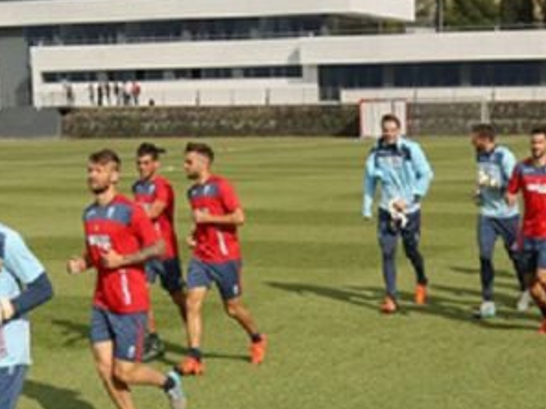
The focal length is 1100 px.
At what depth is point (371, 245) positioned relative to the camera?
60.1 ft

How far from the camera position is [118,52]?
7423 centimetres

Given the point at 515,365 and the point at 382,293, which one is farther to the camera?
the point at 382,293

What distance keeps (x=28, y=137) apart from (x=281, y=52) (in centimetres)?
2002

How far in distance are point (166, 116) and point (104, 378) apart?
51.2 metres

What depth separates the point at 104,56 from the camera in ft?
245

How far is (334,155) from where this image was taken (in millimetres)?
41459

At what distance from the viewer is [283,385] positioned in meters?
9.83

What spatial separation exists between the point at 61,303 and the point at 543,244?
5.91 m

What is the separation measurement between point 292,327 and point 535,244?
2737mm

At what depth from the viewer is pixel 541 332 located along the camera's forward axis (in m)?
11.9

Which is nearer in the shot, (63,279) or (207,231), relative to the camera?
(207,231)

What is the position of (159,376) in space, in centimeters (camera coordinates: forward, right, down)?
(810, -84, 128)

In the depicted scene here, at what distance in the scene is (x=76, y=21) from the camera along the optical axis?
77109 mm

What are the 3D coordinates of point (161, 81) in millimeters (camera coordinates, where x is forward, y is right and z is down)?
(73866, -7473, -8171)

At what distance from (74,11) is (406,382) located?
70360mm

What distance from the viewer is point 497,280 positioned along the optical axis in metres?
15.2

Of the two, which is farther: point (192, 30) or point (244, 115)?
point (192, 30)

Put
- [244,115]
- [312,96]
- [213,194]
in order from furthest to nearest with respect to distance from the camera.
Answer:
[312,96], [244,115], [213,194]

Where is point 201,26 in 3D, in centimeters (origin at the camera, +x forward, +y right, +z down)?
(7593, -489, -1210)

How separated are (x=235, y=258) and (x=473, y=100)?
49.9 metres

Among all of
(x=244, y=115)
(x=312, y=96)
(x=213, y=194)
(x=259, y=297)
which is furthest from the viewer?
(x=312, y=96)

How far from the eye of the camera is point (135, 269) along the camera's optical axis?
8114mm
